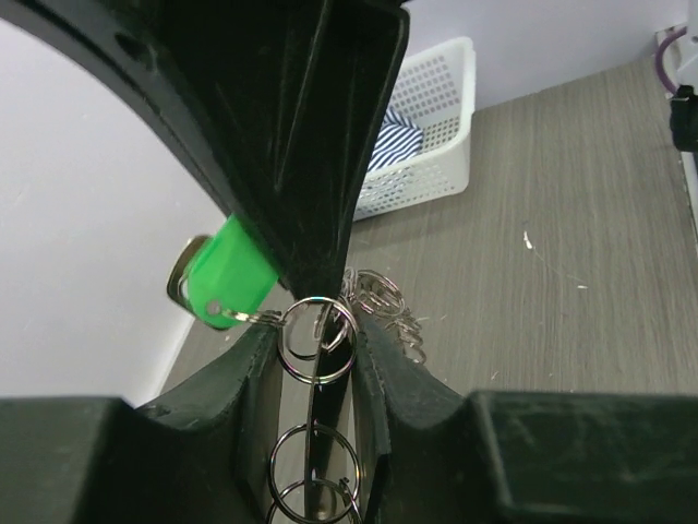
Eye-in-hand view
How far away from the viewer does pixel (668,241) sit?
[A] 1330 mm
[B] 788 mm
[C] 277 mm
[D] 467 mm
D

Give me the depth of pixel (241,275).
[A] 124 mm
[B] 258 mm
A

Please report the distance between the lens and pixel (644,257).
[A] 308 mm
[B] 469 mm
B

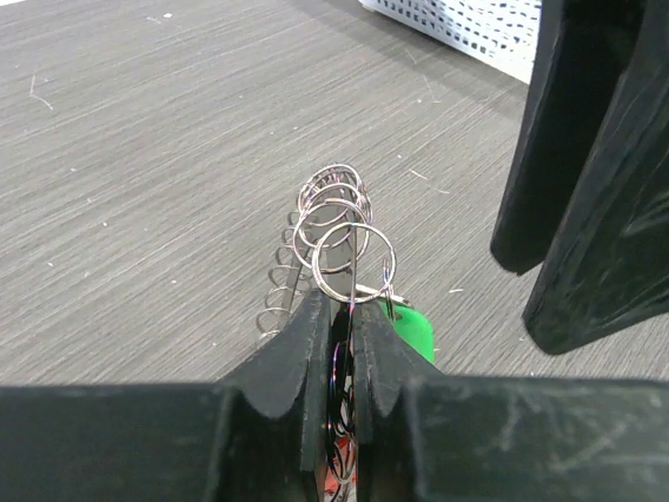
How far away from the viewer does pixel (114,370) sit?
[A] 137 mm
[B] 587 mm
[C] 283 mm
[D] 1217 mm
C

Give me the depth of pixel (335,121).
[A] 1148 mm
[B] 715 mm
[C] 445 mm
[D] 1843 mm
C

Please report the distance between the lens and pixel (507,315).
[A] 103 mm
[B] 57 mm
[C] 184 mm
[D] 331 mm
D

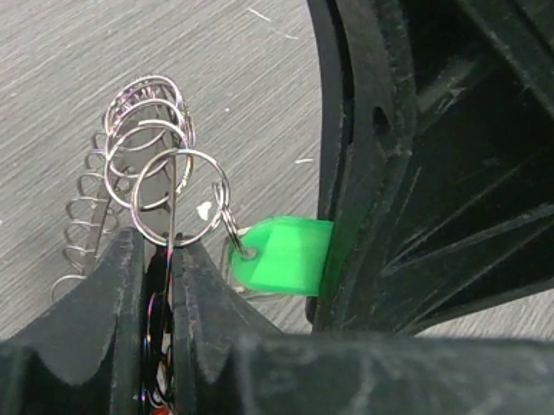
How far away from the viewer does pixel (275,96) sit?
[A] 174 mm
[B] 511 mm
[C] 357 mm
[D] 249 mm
C

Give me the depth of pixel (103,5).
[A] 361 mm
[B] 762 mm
A

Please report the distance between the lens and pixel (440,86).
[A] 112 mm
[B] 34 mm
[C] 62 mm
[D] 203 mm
A

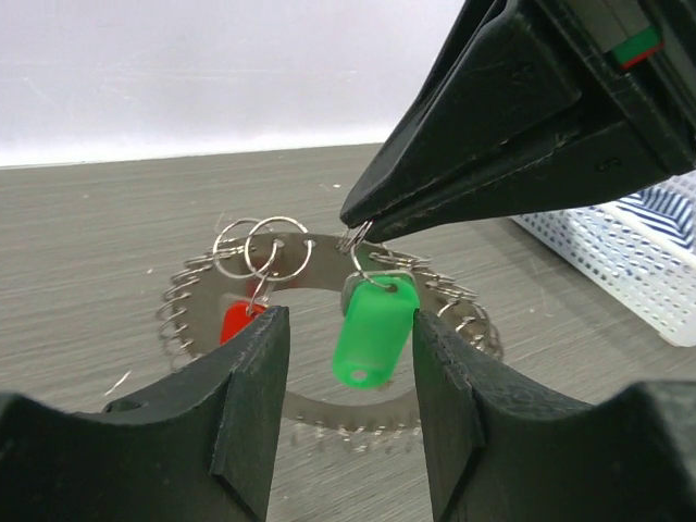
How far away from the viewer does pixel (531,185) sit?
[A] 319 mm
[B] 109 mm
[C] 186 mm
B

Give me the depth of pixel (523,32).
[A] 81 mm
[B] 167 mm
A

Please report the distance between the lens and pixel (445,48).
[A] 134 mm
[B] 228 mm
A

